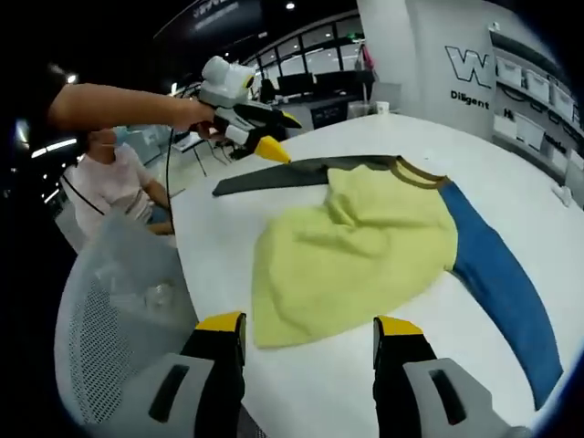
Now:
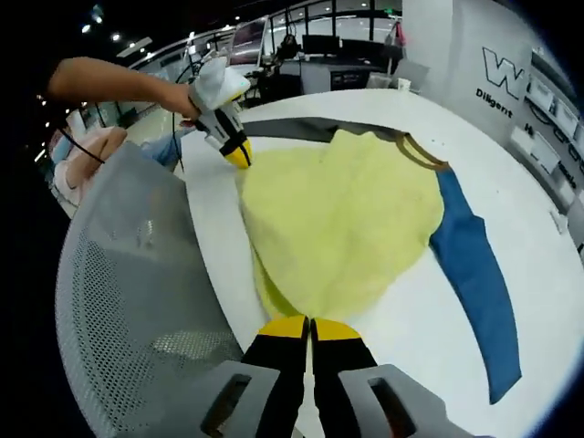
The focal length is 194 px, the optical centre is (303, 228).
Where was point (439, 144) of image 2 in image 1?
[432, 159]
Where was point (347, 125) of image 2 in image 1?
[335, 162]
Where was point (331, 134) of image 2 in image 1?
[324, 175]
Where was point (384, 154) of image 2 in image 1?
[382, 185]
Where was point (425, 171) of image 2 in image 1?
[427, 192]
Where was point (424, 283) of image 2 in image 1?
[453, 314]
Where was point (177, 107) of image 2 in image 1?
moved
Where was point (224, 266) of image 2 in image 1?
hidden
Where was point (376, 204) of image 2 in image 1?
[386, 243]
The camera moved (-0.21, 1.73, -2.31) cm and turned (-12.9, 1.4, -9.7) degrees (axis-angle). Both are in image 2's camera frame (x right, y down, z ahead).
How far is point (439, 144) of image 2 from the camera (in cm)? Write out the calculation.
In image 1: (432, 159)
Lens distortion: too large to triangulate
Depth ≈ 39.5 cm
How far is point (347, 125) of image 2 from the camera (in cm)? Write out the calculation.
In image 1: (335, 162)
Lens distortion: too large to triangulate
Depth ≈ 41.5 cm
